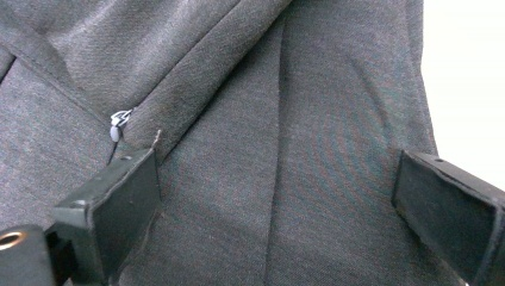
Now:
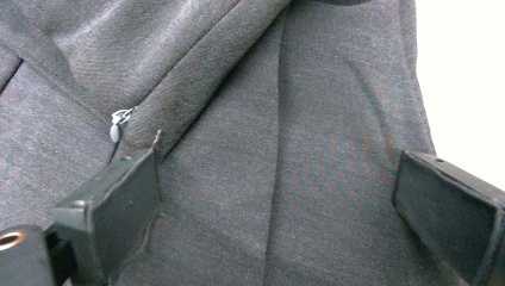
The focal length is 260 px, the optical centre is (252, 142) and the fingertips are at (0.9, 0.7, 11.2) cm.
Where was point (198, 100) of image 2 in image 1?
[150, 188]
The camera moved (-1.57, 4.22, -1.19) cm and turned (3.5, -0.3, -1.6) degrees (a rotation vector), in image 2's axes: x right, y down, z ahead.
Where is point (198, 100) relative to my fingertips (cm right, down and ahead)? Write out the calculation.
In image 1: (150, 188)
Lens distortion: small
With the camera's turn undone = (150, 188) rotated by (-3.5, 0.3, 1.6) degrees = (149, 202)
Shift in y = 202 - 100 = 102 px
Pixels from centre = 202 - 142 = 60 px
Depth = (focal length * move down - pixels from centre * move ahead) / shift = (260 * 4.22 - 60 * (-1.19)) / 102 = (1097.2 - (-71.4)) / 102 = 1168.6 / 102 = 11.5 cm
Right of the camera = (x - centre x) * depth / focal length = (198 - 252) * 11.5 / 260 = -2.4 cm
Down from the camera = (y - centre y) * depth / focal length = (100 - 142) * 11.5 / 260 = -1.9 cm
From the fingertips = (right, down, depth) - fingertips = (-2.4, -1.9, 11.5) - (0.9, 0.7, 11.2) = (-3.3, -2.6, 0.3) cm
If I closed now, would that point be between the fingertips? no
